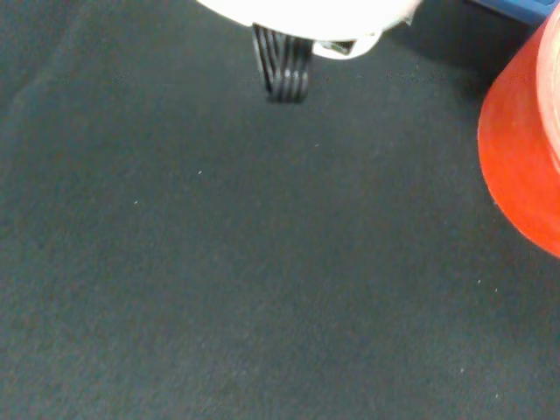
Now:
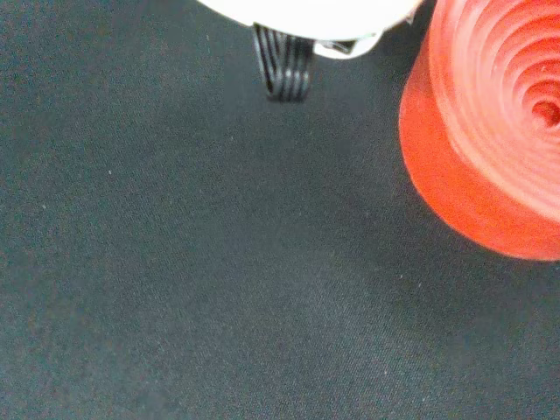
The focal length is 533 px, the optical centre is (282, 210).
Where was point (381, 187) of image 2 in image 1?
[460, 196]
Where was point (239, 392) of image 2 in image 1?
[323, 383]
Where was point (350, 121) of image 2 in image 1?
[432, 131]
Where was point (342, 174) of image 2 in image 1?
[423, 182]
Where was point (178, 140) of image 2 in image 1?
[267, 141]
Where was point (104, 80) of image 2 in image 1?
[196, 79]
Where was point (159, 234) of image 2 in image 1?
[248, 230]
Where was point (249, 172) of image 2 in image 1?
[334, 175]
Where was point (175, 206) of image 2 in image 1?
[263, 205]
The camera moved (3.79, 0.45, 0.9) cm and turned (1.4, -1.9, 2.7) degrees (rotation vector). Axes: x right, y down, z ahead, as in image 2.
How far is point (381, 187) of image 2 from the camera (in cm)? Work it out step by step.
In image 1: (460, 196)
Lens distortion: small
Without the rotation = (460, 196) rotated by (-1.4, 1.9, -2.7) degrees = (479, 200)
Shift in x = 479 - 381 = 98 px
Pixels from centre = 479 - 282 = 197 px
Depth = (focal length * move right - pixels from centre * move ahead) / shift = (533 * 3.79 - 197 * 0.9) / 98 = (2020.07 - 177.3) / 98 = 1842.77 / 98 = 18.8 cm
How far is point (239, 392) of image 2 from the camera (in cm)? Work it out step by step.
In image 1: (323, 383)
Lens distortion: small
Without the rotation = (323, 383) rotated by (-1.4, 1.9, -2.7) degrees = (350, 396)
Shift in x = 350 - 239 = 111 px
Pixels from centre = 350 - 282 = 68 px
Depth = (focal length * move right - pixels from centre * move ahead) / shift = (533 * 3.79 - 68 * 0.9) / 111 = (2020.07 - 61.2) / 111 = 1958.87 / 111 = 17.6 cm
